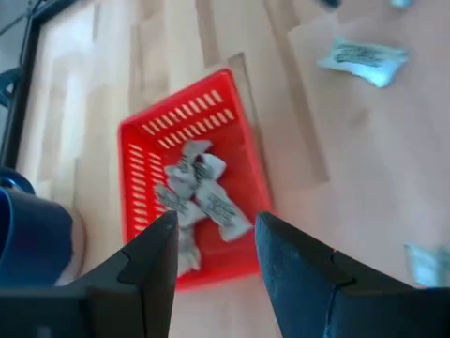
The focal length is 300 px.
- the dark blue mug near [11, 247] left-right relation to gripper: Left
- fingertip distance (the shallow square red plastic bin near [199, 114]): 17.1cm
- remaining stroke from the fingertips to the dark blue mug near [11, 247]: 11.7cm
